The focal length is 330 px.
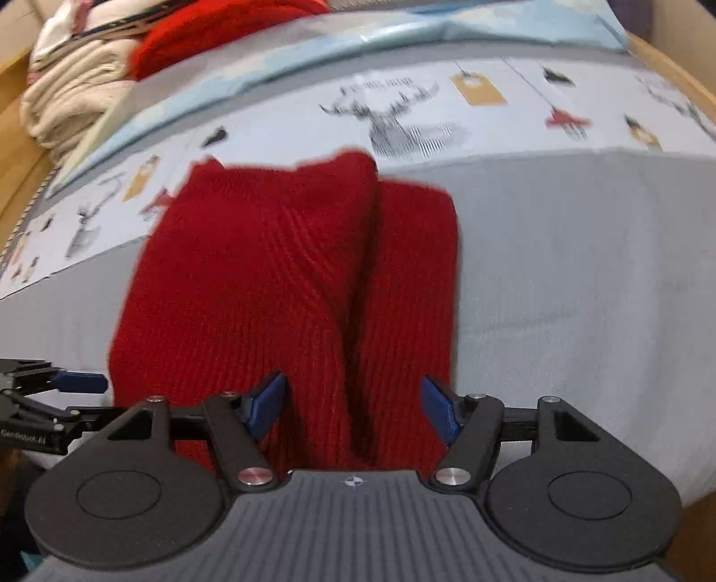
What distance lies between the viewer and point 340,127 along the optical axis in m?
0.416

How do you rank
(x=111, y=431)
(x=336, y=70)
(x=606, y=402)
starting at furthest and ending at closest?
(x=336, y=70) → (x=606, y=402) → (x=111, y=431)

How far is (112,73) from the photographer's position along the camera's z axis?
0.636m

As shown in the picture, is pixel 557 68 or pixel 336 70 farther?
pixel 336 70

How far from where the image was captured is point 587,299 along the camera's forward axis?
0.718 feet

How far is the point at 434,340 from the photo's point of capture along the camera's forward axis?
0.604 feet

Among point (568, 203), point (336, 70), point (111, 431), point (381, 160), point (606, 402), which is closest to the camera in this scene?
point (111, 431)

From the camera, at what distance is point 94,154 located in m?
0.677

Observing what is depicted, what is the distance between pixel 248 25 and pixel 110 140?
1.614 ft

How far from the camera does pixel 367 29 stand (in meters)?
0.596

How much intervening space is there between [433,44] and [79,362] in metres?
0.831

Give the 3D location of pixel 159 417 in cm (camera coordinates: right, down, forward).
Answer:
(-5.2, 3.1, 7.5)

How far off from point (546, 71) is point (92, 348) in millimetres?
812

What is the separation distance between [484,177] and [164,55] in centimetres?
88.2

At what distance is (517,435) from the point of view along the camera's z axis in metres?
0.082

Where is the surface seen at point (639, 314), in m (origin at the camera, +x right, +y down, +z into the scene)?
(0.229, 0.011, 0.198)

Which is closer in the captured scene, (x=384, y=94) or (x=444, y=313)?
(x=444, y=313)

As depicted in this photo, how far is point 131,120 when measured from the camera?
68.2 cm

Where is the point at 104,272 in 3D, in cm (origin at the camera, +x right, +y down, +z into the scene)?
(-37.0, -4.1, 39.2)

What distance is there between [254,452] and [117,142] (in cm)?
98.1

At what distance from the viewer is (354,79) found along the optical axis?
500 mm

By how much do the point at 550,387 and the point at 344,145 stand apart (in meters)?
0.350

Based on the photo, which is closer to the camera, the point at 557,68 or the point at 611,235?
the point at 611,235
